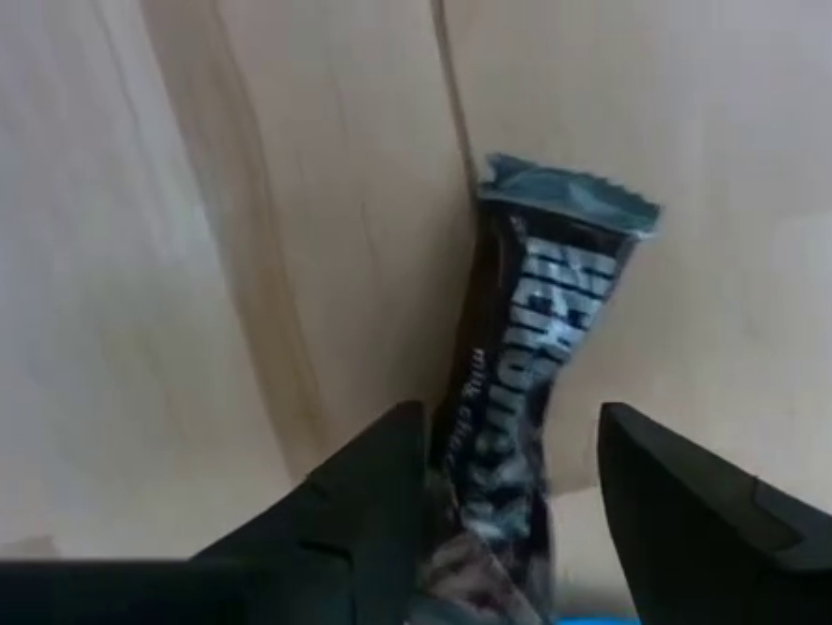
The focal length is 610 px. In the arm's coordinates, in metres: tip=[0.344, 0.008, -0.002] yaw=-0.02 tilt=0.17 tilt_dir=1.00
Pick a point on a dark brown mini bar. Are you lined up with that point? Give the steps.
Dark brown mini bar: at (524, 382)
Going straight down, the gripper lands at: (528, 438)
Offset right in the picture ≈ -0.002 m
Offset up in the picture ≈ 0.013 m
Picture right, in the arm's axes = (cos(yaw), sin(yaw)) = (cos(-0.02), sin(-0.02)) = (1.000, -0.020)
Picture up, in the arm's axes = (-sin(yaw), cos(yaw)) = (0.020, 1.000)
Move = offset right * picture right + offset up * picture up = -0.002 * (1.000, -0.020) + 0.013 * (0.020, 1.000) = (-0.002, 0.013) m
New position = tip + move = (0.344, 0.008) + (-0.002, 0.013) = (0.342, 0.021) m
Length of the move = sqrt((-0.002)^2 + 0.013^2) = 0.013 m
Lined up (within 0.02 m)? 0.013 < 0.02, so yes
